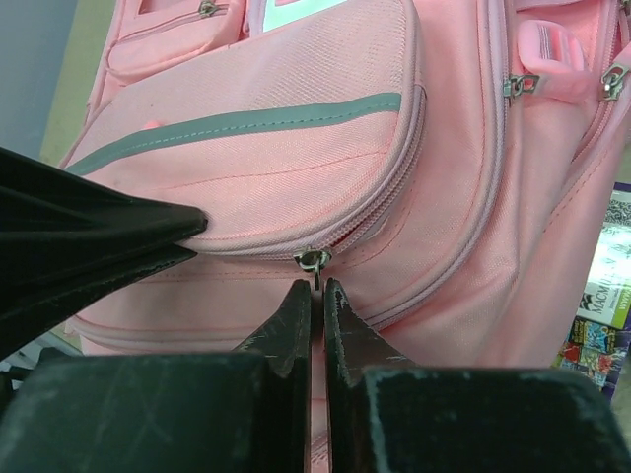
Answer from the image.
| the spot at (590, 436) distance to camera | 1 inch |
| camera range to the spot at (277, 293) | 6 inches |
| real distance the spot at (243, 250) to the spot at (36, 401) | 4 inches |
